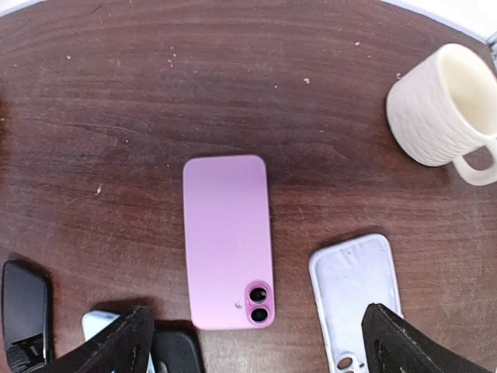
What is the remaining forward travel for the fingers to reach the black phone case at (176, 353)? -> 5.1 centimetres
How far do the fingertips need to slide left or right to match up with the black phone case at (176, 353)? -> 6.6 centimetres to the left
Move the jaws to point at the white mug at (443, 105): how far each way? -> 14.5 centimetres to the right / 7.9 centimetres up
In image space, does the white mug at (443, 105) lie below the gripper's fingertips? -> no
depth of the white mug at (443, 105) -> 16.0 centimetres
